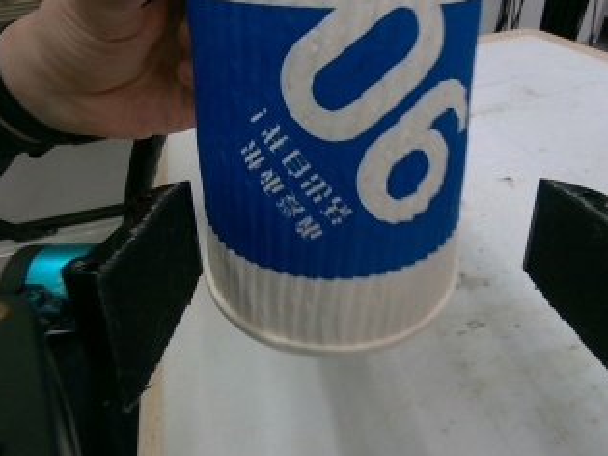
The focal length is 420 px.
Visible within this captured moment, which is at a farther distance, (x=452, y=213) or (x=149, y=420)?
(x=149, y=420)

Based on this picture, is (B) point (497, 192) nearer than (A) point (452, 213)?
No

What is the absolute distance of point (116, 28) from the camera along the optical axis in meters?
0.157

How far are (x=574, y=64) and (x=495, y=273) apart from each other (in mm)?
383

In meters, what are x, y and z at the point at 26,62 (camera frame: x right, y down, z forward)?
(-0.123, -0.073, 0.193)

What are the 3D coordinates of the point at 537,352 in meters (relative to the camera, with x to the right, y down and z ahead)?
(0.114, 0.061, 0.198)

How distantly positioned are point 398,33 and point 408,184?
0.093ft

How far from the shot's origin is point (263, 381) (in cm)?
20.8

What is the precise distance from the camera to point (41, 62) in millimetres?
187

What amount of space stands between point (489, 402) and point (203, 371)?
139 millimetres

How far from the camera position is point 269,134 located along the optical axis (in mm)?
82

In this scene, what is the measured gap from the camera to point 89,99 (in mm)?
198

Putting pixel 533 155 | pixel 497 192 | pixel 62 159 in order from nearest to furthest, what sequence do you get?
pixel 497 192, pixel 533 155, pixel 62 159

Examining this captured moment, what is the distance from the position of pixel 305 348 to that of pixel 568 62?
1.786ft

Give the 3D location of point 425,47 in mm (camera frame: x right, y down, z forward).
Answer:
(22, -33, 75)

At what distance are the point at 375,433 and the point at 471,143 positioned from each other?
26.9cm

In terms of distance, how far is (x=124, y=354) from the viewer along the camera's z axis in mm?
74

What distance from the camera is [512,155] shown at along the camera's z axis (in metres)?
0.336

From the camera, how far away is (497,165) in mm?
329

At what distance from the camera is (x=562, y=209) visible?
90mm

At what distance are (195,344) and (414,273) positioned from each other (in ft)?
0.556

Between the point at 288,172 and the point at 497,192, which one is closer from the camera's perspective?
the point at 288,172

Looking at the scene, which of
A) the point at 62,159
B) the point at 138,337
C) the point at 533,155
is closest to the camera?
the point at 138,337
